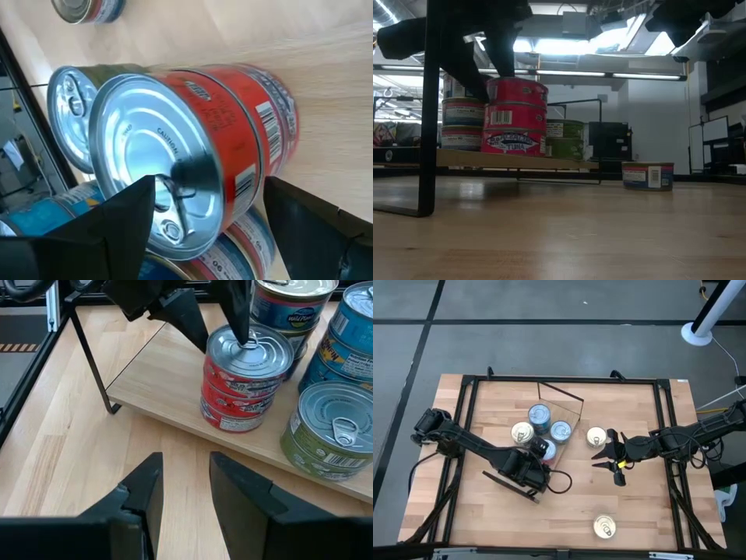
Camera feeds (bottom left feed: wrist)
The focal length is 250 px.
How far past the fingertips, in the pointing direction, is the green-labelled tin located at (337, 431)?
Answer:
Roughly 11 centimetres
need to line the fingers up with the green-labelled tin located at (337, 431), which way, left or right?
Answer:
Right
